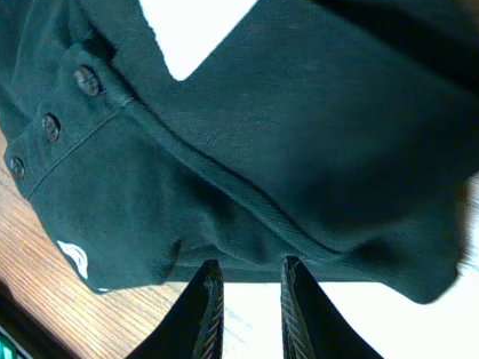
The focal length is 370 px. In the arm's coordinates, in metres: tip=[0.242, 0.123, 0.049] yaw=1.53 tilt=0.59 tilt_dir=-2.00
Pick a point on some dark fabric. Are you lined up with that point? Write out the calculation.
Dark fabric: pixel (300, 154)
Where the gripper would land: (309, 232)
Offset right in the image ≈ -0.004 m
Offset up in the image ≈ 0.028 m
Image right, in the arm's axes = (cos(yaw), sin(yaw)) = (cos(1.53), sin(1.53)) = (0.041, 0.999)
Image up, in the arm's axes = (-sin(yaw), cos(yaw)) = (-0.999, 0.041)
Move = offset right × image right + offset up × image up = -0.004 × (0.041, 0.999) + 0.028 × (-0.999, 0.041) = (-0.028, -0.003) m
Target = tip + move = (0.242, 0.123) + (-0.028, -0.003) = (0.214, 0.120) m
Length of the move = √((-0.028)² + (-0.003)²) = 0.028 m
Lined up (within 0.02 m)? 0.028 ≥ 0.02, so no
